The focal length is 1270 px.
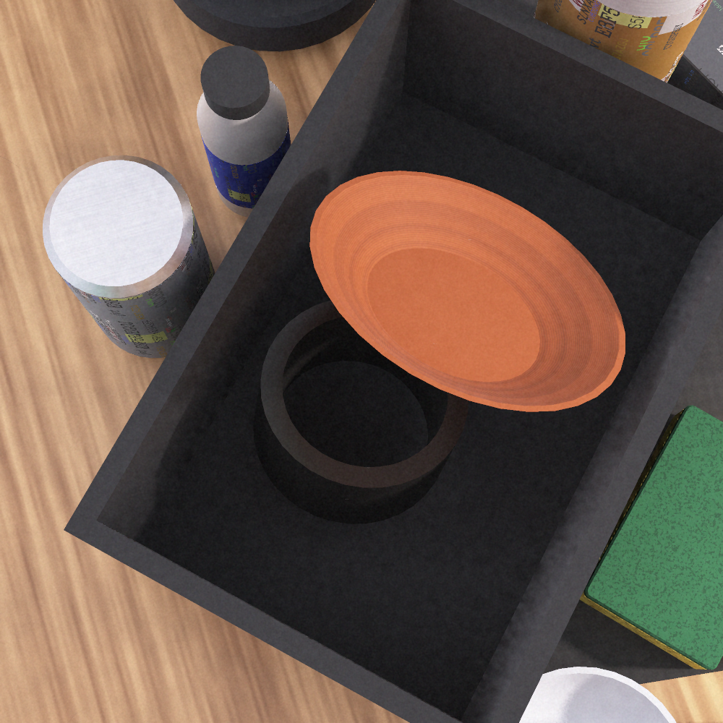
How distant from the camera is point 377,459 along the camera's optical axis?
25.50 inches

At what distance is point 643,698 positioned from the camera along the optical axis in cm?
59.7

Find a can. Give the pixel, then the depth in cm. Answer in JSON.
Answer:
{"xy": [129, 250], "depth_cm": 54.8}

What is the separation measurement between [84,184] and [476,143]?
231mm

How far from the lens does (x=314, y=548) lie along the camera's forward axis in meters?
0.64

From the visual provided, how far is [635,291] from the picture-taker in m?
0.67

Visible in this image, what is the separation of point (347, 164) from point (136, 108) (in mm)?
130

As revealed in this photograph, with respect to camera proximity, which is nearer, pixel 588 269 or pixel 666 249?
pixel 588 269

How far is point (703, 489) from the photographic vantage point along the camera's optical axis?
0.62 m

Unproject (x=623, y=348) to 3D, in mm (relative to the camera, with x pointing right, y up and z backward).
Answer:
(113, 6, -545)

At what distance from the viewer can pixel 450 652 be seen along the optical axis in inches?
24.65

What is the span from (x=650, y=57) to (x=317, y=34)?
0.19 m

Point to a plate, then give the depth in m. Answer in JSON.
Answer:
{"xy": [467, 291], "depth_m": 0.565}

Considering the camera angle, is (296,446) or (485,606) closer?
(296,446)

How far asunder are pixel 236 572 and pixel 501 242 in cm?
21.1

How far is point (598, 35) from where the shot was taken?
568mm

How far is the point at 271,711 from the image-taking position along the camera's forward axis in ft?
2.04

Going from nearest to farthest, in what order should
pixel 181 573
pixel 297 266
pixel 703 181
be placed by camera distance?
1. pixel 181 573
2. pixel 703 181
3. pixel 297 266

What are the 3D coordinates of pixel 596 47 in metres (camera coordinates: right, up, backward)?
(0.108, 0.144, -0.579)
